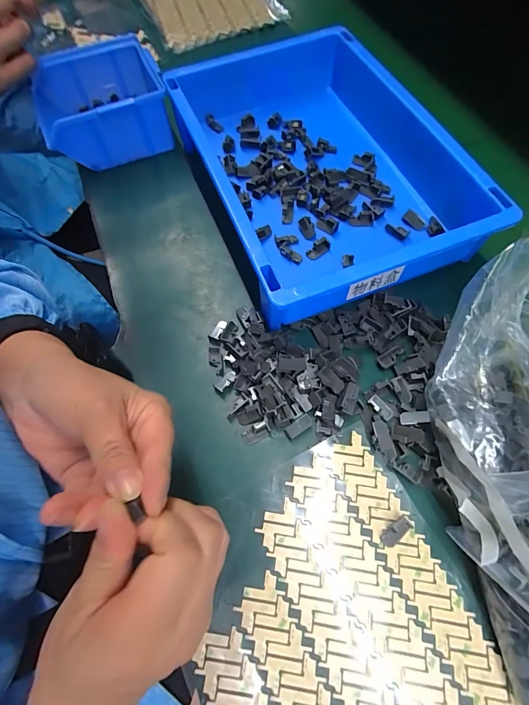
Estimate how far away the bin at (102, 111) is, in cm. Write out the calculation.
Opposite edges: (37, 121), (165, 90)
Physical size ≈ 14.8 cm
Size in the image = √((165 − 37)² + (121 − 90)²) = 132 px
Focal length ≈ 350 px
Distance = focal length × physical size / size in the image = 350 × 14.8 / 132 = 39.2 cm
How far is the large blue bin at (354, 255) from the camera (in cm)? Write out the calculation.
Opposite edges: (249, 295), (512, 200)
Physical size ≈ 27.6 cm
Size in the image = √((512 − 249)² + (295 − 200)²) = 280 px
Distance = focal length × physical size / size in the image = 350 × 27.6 / 280 = 34.5 cm
